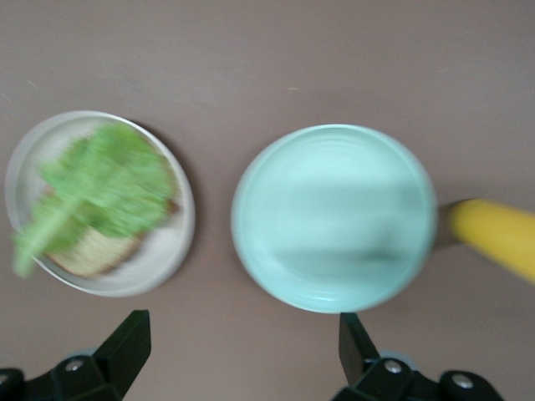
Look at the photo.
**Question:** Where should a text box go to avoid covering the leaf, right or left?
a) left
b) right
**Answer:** b

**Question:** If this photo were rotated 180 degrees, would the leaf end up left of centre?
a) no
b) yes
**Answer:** a

